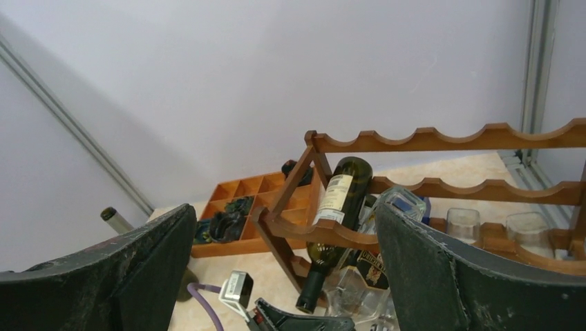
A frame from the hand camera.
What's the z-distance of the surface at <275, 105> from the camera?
78.6cm
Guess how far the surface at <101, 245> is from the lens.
9.0cm
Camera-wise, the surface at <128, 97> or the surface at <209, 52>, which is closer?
the surface at <209, 52>
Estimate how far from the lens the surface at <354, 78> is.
70.9cm
